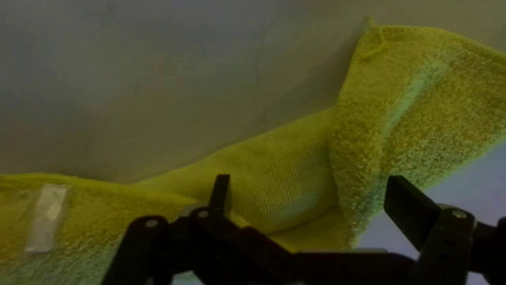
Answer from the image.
From the viewpoint of this photo, the white label is 15.9 cm away.
The width of the white label is 1.4 cm.
